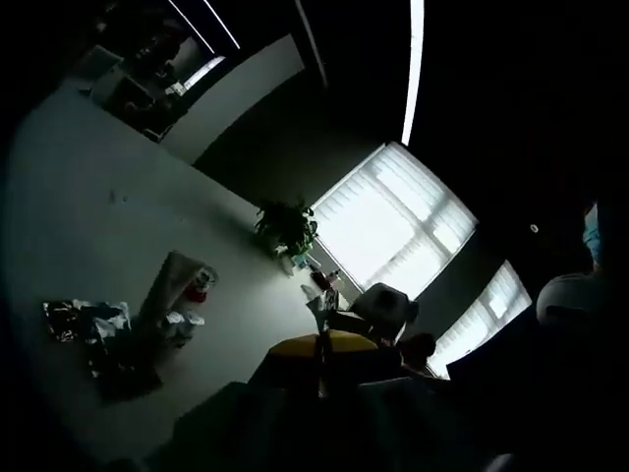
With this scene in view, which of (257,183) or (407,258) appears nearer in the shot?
(407,258)

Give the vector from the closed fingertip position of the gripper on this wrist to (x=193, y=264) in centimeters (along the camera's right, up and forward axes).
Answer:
(-16.4, 1.4, 11.5)

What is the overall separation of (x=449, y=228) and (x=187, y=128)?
3744 millimetres

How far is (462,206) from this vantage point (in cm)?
230.3

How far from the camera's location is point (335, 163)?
2768 mm

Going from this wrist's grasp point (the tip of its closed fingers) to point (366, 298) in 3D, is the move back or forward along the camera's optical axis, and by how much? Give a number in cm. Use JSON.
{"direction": "forward", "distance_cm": 14.3}

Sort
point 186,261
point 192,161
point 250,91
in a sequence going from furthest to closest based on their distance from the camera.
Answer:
point 192,161, point 250,91, point 186,261

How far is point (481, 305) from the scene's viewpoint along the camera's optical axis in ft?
6.55

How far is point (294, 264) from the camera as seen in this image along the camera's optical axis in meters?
1.24

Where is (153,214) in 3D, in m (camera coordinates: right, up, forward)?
(-0.480, 0.063, 0.463)

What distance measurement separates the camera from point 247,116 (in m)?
2.73

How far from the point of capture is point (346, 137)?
2.83 meters

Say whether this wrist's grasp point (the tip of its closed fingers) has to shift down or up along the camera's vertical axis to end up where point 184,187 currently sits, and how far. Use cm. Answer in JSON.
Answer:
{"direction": "up", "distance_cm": 27.0}

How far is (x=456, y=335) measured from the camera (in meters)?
2.00

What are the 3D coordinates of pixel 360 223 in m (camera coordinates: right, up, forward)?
(0.535, 0.163, 2.618)

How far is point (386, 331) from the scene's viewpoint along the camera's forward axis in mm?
232

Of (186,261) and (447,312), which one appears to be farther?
(447,312)

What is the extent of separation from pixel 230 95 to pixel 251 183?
4.543 ft

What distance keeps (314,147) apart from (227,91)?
61.09 inches

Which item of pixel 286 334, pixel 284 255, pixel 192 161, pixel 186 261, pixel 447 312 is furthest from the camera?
pixel 192 161

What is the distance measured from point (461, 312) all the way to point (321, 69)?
3902mm

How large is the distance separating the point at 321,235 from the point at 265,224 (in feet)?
5.34

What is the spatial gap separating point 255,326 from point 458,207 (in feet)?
9.19

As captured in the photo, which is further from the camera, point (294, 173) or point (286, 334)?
point (294, 173)

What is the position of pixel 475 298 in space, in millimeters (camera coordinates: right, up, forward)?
(2025, -799, 2027)

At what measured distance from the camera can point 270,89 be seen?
2.52 metres

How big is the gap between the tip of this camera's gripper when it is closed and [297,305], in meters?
0.85
